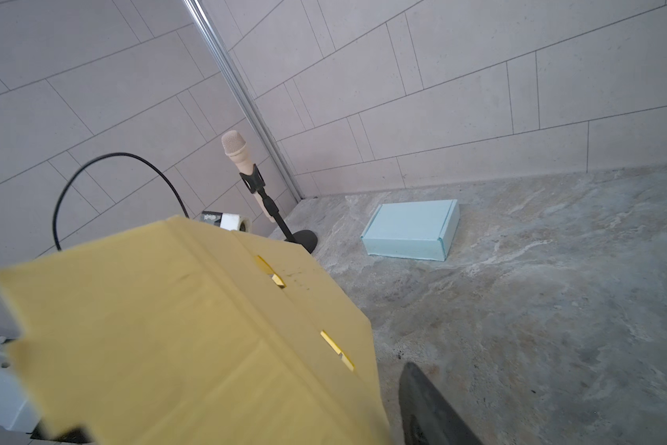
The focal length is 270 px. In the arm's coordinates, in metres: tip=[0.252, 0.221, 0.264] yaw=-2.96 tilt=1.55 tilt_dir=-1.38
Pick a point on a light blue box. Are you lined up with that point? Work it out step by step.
Light blue box: at (409, 230)
Where the gripper would land if lowered vertically: below the image
Offset right in the image ≈ 0.086 m
Offset up in the image ≈ 0.352 m
Image right, in the arm's axes = (cos(yaw), sin(yaw)) = (cos(-2.96), sin(-2.96)) = (-0.984, -0.181)
Image up, in the arm's axes = (-sin(yaw), cos(yaw)) = (0.181, -0.984)
Move = offset right × image right + offset up × image up = 0.086 × (-0.984, -0.181) + 0.352 × (0.181, -0.984) = (-0.021, -0.362) m
Goal = tip + move = (0.252, 0.221) + (-0.021, -0.362) = (0.231, -0.141) m
Distance to move = √((-0.021)² + (-0.362)²) = 0.363 m
Lined up (within 0.02 m)? 0.363 ≥ 0.02, so no
